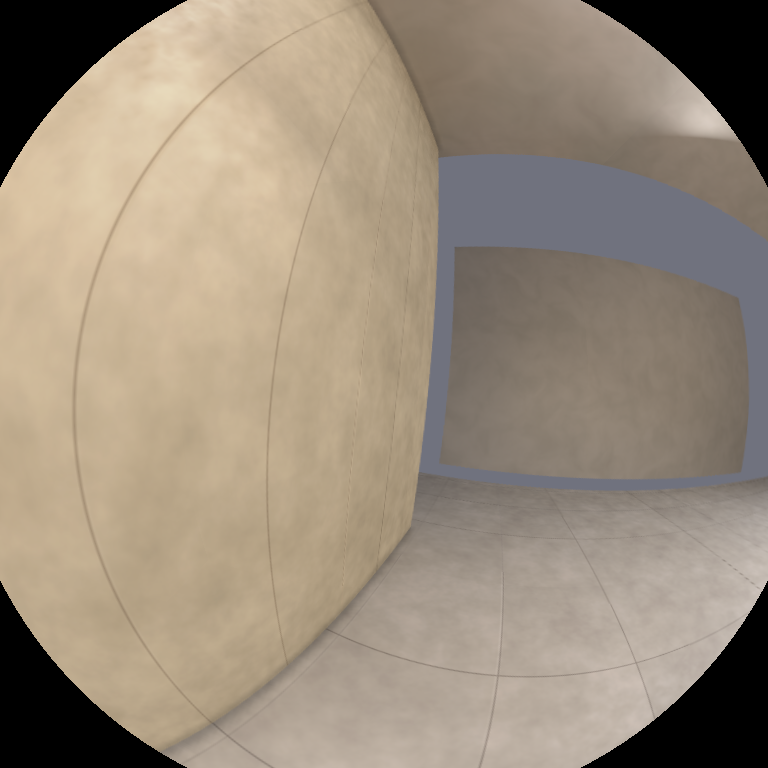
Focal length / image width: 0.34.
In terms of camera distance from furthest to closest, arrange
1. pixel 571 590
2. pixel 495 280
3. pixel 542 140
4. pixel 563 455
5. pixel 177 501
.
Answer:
1. pixel 495 280
2. pixel 563 455
3. pixel 542 140
4. pixel 571 590
5. pixel 177 501

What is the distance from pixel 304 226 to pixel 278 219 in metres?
0.070

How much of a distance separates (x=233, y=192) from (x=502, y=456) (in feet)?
10.302

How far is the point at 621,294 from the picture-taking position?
2200mm

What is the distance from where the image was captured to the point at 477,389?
9.531ft

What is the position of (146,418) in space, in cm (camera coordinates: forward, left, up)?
(20.4, 26.7, -3.9)

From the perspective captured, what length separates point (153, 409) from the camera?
213mm

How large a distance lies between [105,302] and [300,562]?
1.933 ft

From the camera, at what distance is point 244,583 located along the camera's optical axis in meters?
0.317

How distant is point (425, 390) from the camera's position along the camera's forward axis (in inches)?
53.41

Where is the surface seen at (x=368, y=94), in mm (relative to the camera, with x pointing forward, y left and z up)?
(494, 54, 1006)

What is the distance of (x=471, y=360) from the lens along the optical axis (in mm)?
2956

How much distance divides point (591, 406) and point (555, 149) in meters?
2.663

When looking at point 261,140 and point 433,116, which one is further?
point 433,116

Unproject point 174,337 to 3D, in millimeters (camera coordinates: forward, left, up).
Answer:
(233, 246, 55)

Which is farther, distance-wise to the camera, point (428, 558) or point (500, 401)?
point (500, 401)

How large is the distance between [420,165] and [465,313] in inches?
84.45

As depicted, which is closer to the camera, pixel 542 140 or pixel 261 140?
pixel 261 140

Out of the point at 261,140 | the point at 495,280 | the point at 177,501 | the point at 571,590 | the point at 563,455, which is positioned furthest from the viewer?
the point at 495,280

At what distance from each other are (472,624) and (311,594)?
57.7cm

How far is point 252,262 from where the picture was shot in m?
0.325

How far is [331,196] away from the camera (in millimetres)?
466

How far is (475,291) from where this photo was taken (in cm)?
298.4
